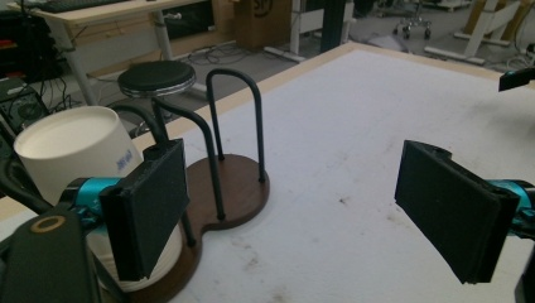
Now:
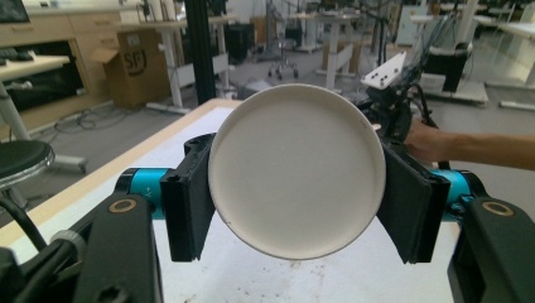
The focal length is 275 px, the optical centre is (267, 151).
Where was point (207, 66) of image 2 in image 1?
[338, 12]
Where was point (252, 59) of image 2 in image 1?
[378, 13]
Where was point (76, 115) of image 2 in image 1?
[205, 49]
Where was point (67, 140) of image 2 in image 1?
[197, 70]
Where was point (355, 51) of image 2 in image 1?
[520, 11]
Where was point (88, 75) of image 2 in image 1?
[220, 12]
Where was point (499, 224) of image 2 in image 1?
on the gripper
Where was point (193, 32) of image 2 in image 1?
out of view
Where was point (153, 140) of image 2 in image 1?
[293, 71]
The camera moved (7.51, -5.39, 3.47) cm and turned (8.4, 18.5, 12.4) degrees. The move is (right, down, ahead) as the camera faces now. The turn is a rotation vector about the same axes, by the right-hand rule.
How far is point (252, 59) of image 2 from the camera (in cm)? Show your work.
Same point in image 1: (378, 13)
Lens distortion: small
With the camera's turn undone = (378, 13) rotated by (-8.4, -18.5, -12.4) degrees = (257, 57)
Parallax in x = 257 − 252 = 5 px, too small to triangulate
Estimated depth ≈ 393.9 cm
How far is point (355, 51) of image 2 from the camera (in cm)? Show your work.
Same point in image 1: (520, 11)
Lens distortion: small
With the camera's turn undone = (520, 11) rotated by (-8.4, -18.5, -12.4) degrees = (359, 48)
Parallax in x = 359 − 355 = 4 px, too small to triangulate
Estimated depth ≈ 314.7 cm
